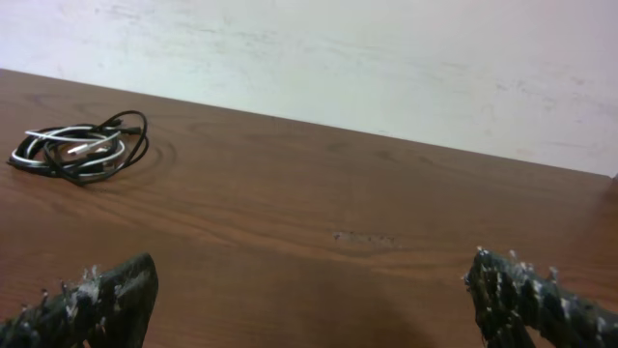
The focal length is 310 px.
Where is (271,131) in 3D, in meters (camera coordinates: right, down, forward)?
(-0.060, -0.071, 0.548)

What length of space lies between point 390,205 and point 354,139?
187 millimetres

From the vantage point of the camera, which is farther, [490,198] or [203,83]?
[203,83]

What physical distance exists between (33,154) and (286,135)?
13.58 inches

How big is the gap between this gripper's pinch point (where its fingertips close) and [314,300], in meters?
0.201

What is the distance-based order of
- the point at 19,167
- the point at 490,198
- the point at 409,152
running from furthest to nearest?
the point at 409,152
the point at 490,198
the point at 19,167

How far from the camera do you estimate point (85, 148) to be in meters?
0.405

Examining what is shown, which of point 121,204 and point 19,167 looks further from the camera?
point 19,167

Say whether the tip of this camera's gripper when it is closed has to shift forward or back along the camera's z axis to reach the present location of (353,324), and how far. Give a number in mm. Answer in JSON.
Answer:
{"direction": "forward", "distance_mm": 170}

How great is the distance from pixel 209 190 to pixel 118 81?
37.6 centimetres

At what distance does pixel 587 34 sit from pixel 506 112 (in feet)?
0.511

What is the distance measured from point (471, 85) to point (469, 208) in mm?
234

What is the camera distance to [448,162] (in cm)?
54.5

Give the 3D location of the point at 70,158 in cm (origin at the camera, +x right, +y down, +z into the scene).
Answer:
(-29.9, -1.9, 39.5)

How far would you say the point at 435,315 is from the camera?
0.925ft

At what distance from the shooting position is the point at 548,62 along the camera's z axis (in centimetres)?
51.7

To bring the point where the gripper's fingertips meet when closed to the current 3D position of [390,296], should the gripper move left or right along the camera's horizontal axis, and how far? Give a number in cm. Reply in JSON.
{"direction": "right", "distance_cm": 8.0}

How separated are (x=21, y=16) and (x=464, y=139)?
0.840m

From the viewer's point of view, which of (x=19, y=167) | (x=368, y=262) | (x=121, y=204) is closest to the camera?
(x=368, y=262)

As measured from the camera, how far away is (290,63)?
0.545 m

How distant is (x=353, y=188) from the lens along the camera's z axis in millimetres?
436

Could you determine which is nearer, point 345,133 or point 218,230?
point 218,230

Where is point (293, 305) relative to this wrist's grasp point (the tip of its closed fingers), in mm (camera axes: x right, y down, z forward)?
(-11, 81, 176)

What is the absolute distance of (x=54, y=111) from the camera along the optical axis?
497 millimetres

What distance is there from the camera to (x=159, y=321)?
24.4 cm

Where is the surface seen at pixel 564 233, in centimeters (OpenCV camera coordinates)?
(34.8, 8.2, 41.8)

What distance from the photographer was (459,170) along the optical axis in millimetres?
527
